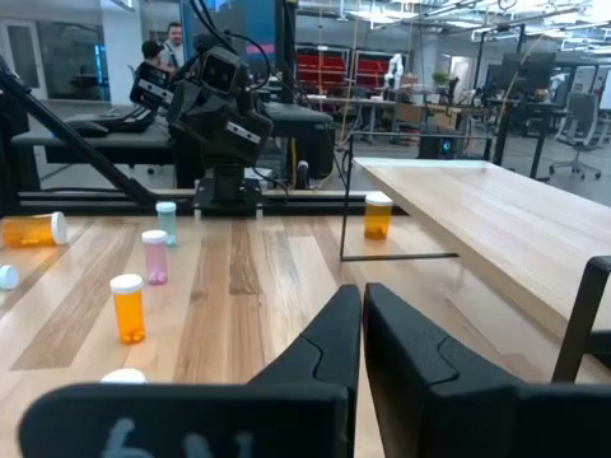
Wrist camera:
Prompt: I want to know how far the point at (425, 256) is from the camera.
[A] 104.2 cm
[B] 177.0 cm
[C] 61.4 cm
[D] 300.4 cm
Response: C

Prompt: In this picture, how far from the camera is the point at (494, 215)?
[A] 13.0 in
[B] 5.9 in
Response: A

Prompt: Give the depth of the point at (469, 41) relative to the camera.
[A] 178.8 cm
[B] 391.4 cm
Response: B

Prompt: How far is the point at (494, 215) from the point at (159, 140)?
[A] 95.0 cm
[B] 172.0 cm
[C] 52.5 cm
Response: A

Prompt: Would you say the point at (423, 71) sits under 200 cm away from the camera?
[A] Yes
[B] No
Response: B

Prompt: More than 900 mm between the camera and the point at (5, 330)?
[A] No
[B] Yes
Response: A

